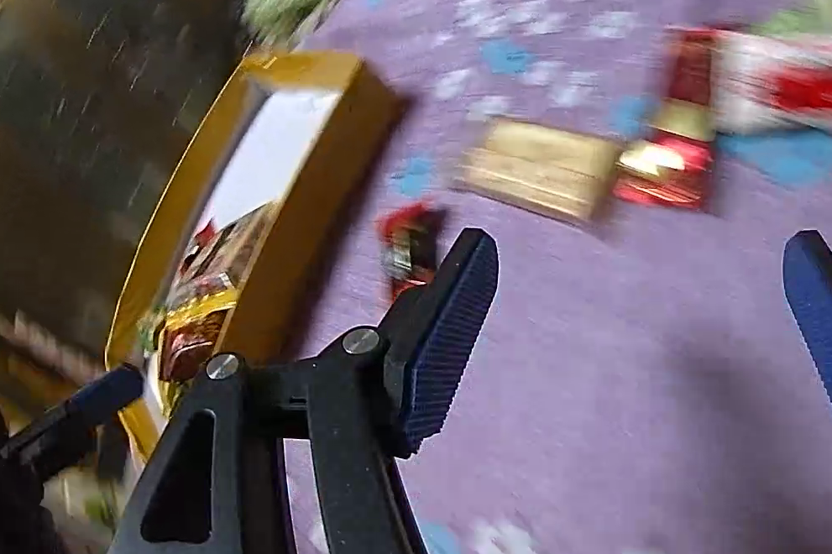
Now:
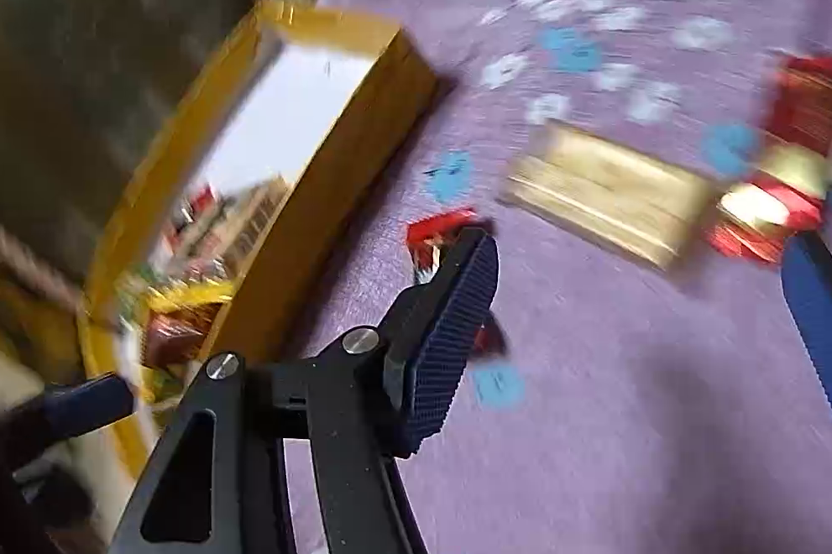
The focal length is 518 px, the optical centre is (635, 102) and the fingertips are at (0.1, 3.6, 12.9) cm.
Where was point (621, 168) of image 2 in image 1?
[546, 145]
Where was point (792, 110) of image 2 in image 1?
[682, 74]
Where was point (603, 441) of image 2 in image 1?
[547, 382]
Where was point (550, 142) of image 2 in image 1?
[490, 133]
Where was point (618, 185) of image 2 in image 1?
[543, 158]
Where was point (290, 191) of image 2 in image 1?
[280, 208]
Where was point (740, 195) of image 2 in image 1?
[640, 151]
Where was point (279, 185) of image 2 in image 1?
[271, 206]
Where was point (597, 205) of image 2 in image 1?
[528, 177]
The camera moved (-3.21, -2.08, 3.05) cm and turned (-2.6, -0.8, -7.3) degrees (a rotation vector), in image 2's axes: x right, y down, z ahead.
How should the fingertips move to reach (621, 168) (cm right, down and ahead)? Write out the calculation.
Match in image 1: (546, 145)
Lens distortion: small
Without the rotation = (546, 145) rotated by (2.6, 0.8, 7.3) degrees = (550, 110)
Parallax in x = 550 - 621 = -71 px
Pixels from centre = 550 - 635 = -85 px
Depth = (focal length · move right - pixels from centre · move ahead) / parallax = (518 · (-3.21) - (-85) · 3.05) / (-71) = (-1662.78 - (-259.25)) / (-71) = -1403.53 / (-71) = 19.8 cm
Right of the camera = (x - centre x) · depth / focal length = (621 - 635) · 19.8 / 518 = -0.5 cm
Down from the camera = (y - centre y) · depth / focal length = (168 - 102) · 19.8 / 518 = 2.5 cm
From the fingertips = (right, down, depth) - fingertips = (-0.5, 2.5, 19.8) - (0.1, 3.6, 12.9) = (-0.6, -1.1, 6.9) cm
Would closing now pinch that exact spot? no
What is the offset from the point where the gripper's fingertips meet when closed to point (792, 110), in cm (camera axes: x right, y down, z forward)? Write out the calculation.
Match in image 1: (682, 74)
Lens distortion: small
Without the rotation = (682, 74) rotated by (2.6, 0.8, 7.3) degrees = (694, 57)
Parallax in x = 694 - 792 = -98 px
Pixels from centre = 694 - 635 = 59 px
Depth = (focal length · move right - pixels from centre · move ahead) / parallax = (518 · (-3.21) - 59 · 3.05) / (-98) = (-1662.78 - 179.95) / (-98) = -1842.73 / (-98) = 18.8 cm
Right of the camera ≈ 5.9 cm
Down from the camera ≈ 0.3 cm
From the fingertips = (right, down, depth) - fingertips = (5.9, 0.3, 18.8) - (0.1, 3.6, 12.9) = (5.8, -3.3, 5.9) cm
Would closing now pinch that exact spot? no
